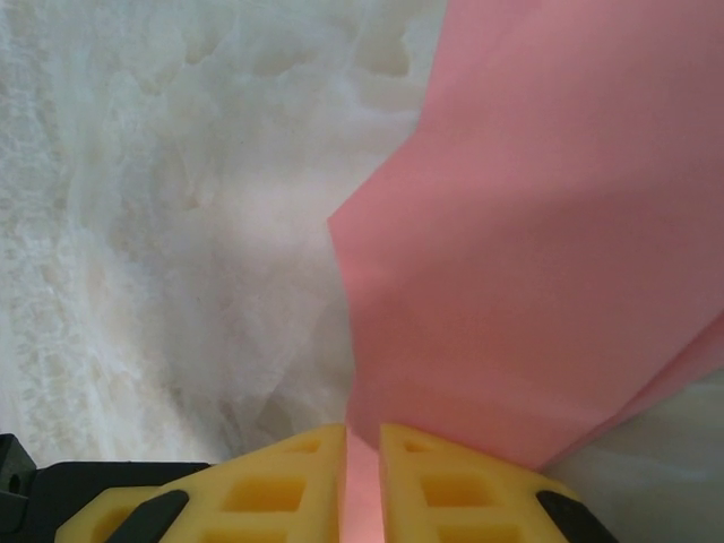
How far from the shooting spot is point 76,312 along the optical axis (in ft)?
0.794

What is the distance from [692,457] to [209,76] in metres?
0.141

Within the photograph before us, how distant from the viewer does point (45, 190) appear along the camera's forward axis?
0.835 feet

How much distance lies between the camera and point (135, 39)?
15.8 centimetres

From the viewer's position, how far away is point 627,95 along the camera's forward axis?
0.203 ft

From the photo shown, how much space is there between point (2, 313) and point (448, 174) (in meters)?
0.448

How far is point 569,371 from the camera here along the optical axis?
71mm

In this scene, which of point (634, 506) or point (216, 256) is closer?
point (634, 506)

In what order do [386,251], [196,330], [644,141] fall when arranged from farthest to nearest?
[196,330] → [386,251] → [644,141]

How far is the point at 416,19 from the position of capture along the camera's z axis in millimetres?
82

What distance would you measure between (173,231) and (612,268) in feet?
0.452

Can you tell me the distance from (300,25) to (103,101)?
0.410ft

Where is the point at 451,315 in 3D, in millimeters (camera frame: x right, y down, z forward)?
(17, 7, 83)

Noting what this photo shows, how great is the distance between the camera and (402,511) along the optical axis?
5.9cm

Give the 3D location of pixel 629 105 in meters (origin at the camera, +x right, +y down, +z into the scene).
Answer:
(0.038, -0.024, 0.062)

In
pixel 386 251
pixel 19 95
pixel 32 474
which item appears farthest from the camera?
pixel 19 95

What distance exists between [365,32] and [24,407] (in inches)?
16.76

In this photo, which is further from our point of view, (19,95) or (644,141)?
(19,95)

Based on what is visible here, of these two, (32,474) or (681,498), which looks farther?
(32,474)

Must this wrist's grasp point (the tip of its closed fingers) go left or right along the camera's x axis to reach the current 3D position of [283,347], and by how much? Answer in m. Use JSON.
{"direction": "left", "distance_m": 0.022}

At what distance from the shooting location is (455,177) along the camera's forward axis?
80 mm

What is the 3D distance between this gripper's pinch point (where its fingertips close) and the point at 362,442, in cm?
1.1

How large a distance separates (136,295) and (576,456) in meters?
0.172

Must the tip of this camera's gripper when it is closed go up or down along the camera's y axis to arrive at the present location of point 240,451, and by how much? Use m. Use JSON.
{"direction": "down", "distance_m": 0.021}

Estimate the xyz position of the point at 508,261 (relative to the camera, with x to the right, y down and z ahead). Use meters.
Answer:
(0.025, -0.002, 0.075)

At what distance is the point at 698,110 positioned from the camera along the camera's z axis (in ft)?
0.187

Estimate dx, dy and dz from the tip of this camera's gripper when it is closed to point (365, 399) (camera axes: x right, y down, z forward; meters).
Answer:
(0.000, -0.007, 0.008)
